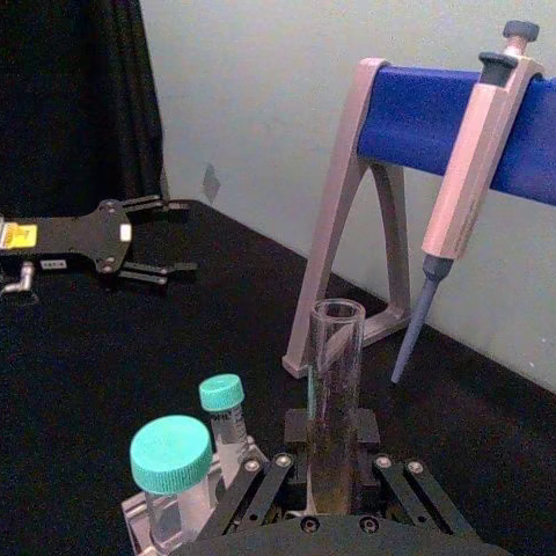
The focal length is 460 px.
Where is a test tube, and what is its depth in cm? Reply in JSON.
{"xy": [170, 448], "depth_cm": 19.2}
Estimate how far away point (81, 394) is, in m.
0.406
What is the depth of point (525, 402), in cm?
40.3
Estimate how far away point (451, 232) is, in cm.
27.4
